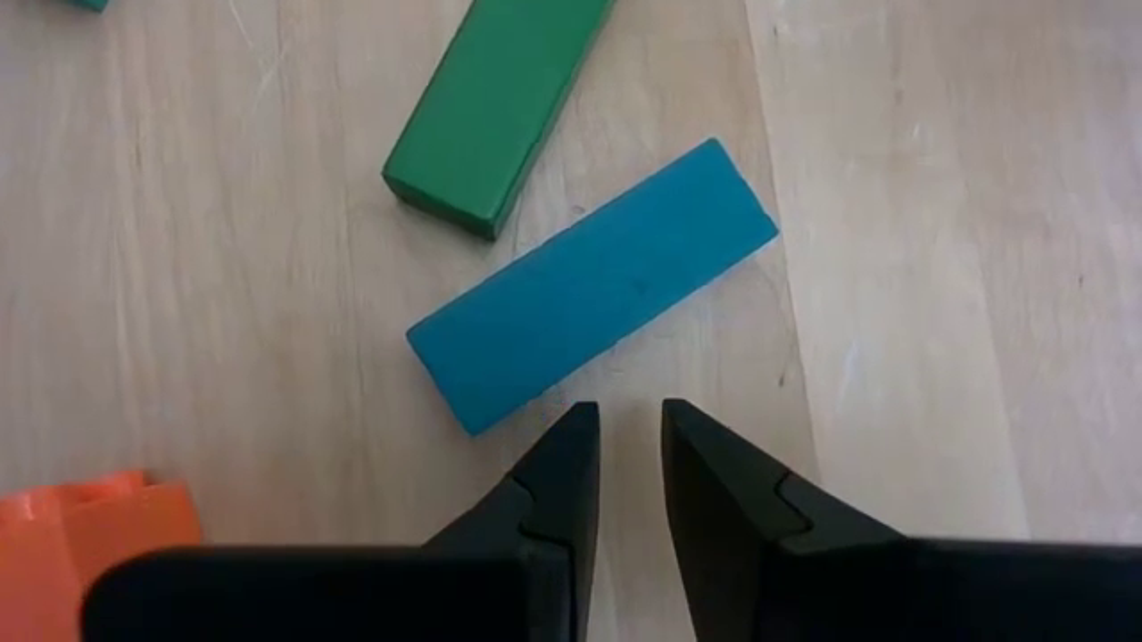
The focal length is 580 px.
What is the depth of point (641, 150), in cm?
12.8
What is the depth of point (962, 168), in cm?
13.5
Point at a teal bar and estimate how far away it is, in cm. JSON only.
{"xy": [593, 282], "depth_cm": 11.1}
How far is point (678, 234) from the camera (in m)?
0.115
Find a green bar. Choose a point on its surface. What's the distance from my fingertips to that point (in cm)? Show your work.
Where the fingertips would meet: at (629, 424), depth ≈ 10.9 cm
Green bar: at (498, 109), depth ≈ 11.2 cm
Ahead = object depth - fingertip depth = 11.2 - 10.9 = 0.3 cm
Right of the fingertips ≈ -2.5 cm
Down from the fingertips ≈ -6.0 cm
Straight-line distance = √(ahead² + right² + down²) = √(0.3² + (-2.5)² + (-6.0)²) = 6.5 cm
